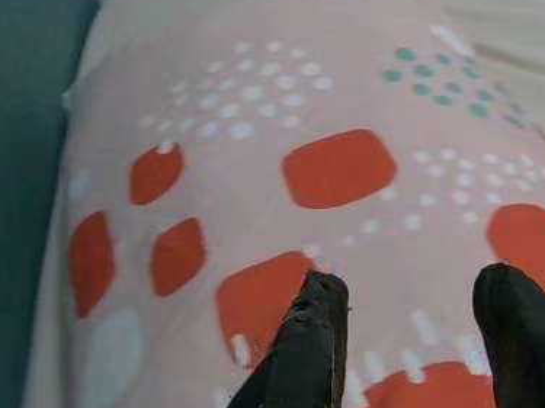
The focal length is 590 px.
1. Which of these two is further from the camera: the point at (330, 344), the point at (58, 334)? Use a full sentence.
In terms of distance to the camera, between the point at (330, 344) and the point at (58, 334) the larger belongs to the point at (58, 334).
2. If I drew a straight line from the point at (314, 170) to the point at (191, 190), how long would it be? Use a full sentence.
The distance separating the point at (314, 170) and the point at (191, 190) is roughly 5.7 centimeters.
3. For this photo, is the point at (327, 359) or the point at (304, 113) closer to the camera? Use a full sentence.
In the depth comparison of the point at (327, 359) and the point at (304, 113), the closer one is the point at (327, 359).
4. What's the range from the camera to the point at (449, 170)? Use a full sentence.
In camera coordinates, the point at (449, 170) has a depth of 23.4 centimeters.
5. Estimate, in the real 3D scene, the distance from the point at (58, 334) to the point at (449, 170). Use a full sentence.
Measured point to point, the point at (58, 334) and the point at (449, 170) are 24.3 centimeters apart.
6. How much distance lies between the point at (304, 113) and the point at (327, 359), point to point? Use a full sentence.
The direct distance between the point at (304, 113) and the point at (327, 359) works out to 19.9 centimeters.
